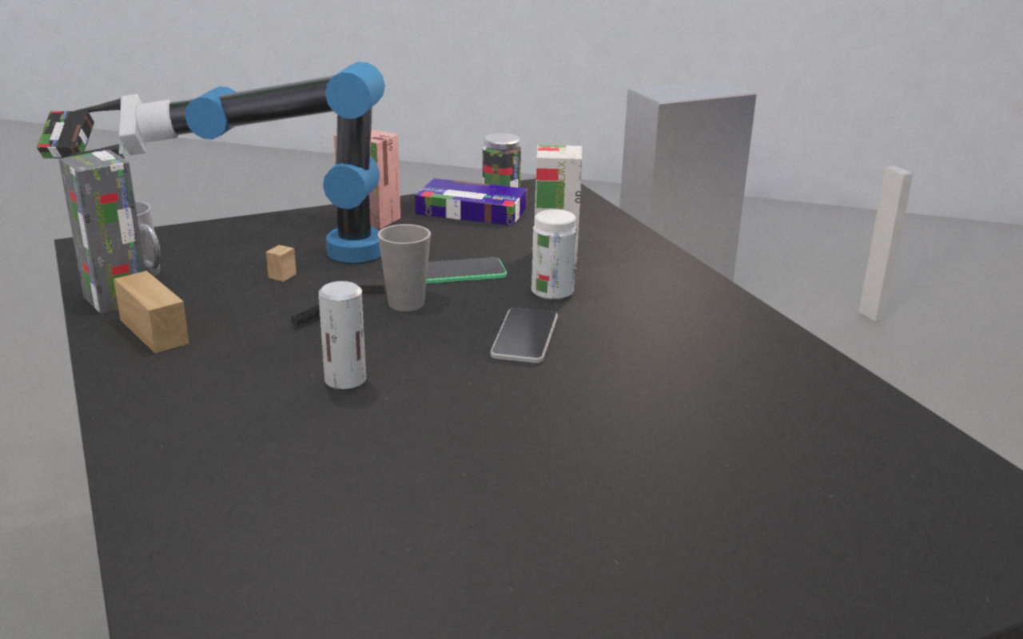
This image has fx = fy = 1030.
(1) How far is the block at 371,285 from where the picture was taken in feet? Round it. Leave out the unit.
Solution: 5
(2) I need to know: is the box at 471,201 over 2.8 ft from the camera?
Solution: Yep.
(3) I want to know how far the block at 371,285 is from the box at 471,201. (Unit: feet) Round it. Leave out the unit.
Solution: 1
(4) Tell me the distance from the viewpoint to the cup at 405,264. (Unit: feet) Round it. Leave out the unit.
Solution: 5
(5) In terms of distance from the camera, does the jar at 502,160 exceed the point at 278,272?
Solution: Yep.
